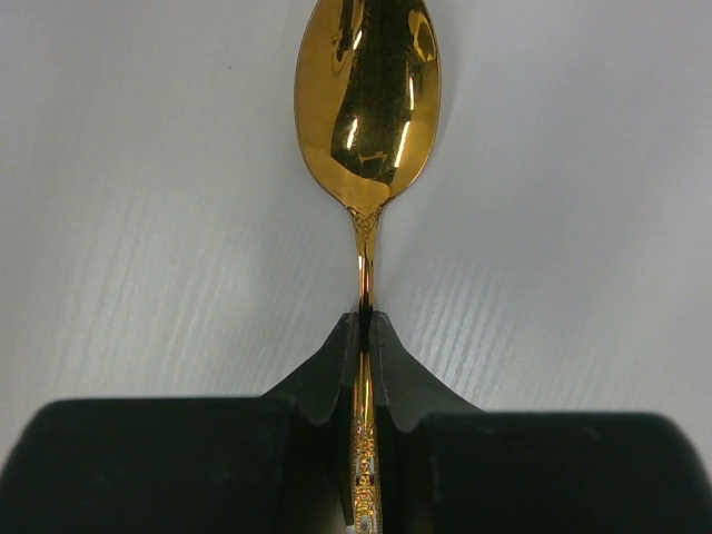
**Could you estimate how far the golden spoon seen at (367, 100) is from the camera? Measure in centimetres. Just the number.**
12.1

**Camera distance of point (457, 368)? Measure in centimetres. Just the number.**
15.2

**Which is nearest the camera out of point (87, 131) and point (669, 417)?**
point (87, 131)

**How much more distant than point (372, 110) is point (211, 394)? Measure in centimetres. Just the number.**
2.7

**What's the as-the-crow-flies distance from the golden spoon seen at (367, 100) to point (669, 417)? Measure in centimetres. Just the number.**
15.8

**At what distance from the camera does point (422, 279) appear? Measure in centimetres. Just the number.**
14.5

